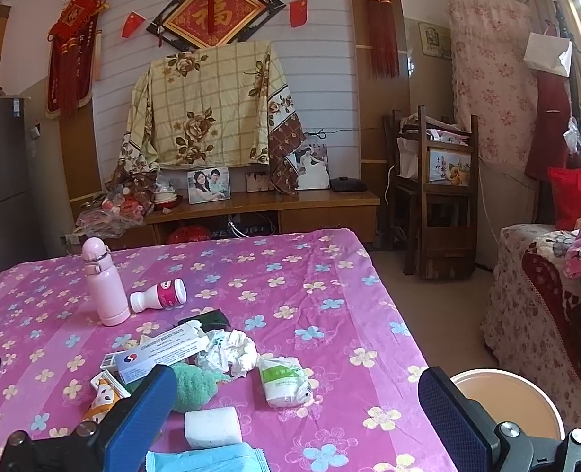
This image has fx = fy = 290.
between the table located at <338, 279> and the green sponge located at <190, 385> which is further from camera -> My answer is the table.
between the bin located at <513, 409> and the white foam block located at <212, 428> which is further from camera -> My answer is the bin.
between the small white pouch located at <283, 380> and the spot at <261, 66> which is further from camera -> My answer is the spot at <261, 66>.
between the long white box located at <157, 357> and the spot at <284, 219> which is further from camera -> My answer is the spot at <284, 219>.
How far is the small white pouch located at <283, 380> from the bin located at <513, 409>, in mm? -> The distance is about 450 millimetres.
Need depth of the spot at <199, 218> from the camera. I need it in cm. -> Maybe 162.4 centimetres.
